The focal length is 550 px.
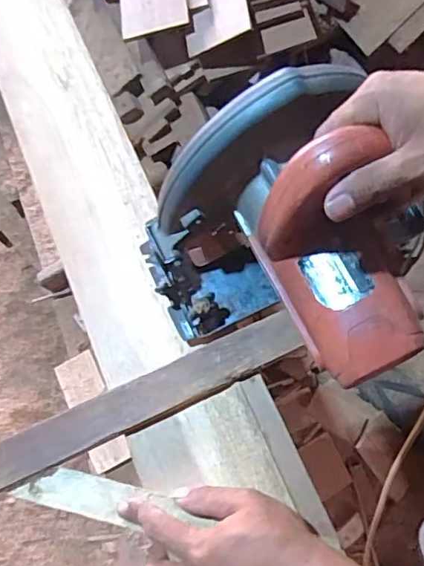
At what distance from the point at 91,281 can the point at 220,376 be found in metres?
0.170

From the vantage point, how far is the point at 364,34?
3.901ft

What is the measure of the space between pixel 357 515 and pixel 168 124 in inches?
37.28

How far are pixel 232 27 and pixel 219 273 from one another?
0.765 meters

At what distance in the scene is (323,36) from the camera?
123.1cm

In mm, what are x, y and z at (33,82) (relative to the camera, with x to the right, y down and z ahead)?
(-201, -228, 654)

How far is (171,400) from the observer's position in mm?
477

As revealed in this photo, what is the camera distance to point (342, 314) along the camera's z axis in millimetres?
391

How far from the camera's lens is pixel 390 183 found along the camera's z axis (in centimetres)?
33.9

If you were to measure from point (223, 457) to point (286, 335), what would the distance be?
11.9cm

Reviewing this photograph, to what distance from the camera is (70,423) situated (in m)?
0.482

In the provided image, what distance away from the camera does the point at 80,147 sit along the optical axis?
2.002 feet

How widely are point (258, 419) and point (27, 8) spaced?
56.4cm

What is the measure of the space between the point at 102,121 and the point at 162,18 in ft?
1.947

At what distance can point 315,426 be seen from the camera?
1.177m

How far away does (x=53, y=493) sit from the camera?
0.471m

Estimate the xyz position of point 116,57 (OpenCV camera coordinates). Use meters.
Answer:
(-0.197, -0.481, 1.212)

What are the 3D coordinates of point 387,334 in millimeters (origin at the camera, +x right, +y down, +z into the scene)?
(127, 37, 385)
